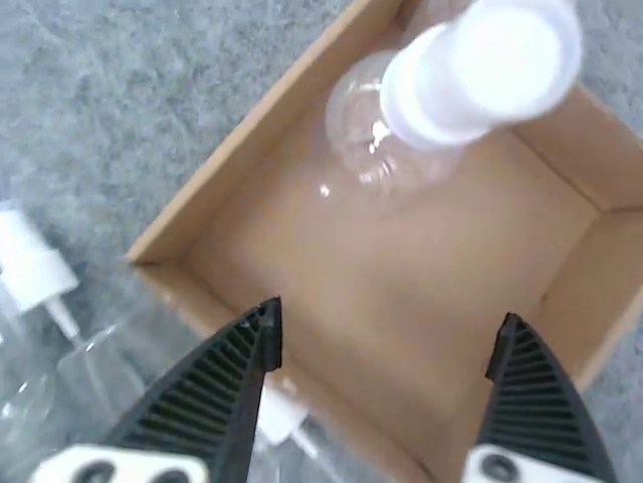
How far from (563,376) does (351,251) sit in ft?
0.42

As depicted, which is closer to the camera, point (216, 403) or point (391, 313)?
point (216, 403)

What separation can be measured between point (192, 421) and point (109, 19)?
0.20 m

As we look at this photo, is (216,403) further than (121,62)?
No

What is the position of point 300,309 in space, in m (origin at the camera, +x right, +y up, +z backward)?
(-0.014, -0.032, -0.215)

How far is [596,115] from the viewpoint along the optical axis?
0.20 meters

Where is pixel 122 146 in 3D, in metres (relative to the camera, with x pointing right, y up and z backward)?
(-0.094, 0.043, -0.204)

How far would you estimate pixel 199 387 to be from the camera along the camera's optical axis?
95mm

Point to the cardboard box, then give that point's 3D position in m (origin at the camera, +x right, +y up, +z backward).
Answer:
[251, 131], at (-0.031, 0.044, -0.178)

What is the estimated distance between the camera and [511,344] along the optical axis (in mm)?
110

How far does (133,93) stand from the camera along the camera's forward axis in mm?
208

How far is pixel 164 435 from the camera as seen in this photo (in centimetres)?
8.3

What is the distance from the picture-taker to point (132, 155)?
205 mm

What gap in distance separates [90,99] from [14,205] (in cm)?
5.7

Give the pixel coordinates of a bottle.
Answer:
(366, 141)

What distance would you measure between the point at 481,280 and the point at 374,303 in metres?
0.06

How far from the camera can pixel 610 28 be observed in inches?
10.08

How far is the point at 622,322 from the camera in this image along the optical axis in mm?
182
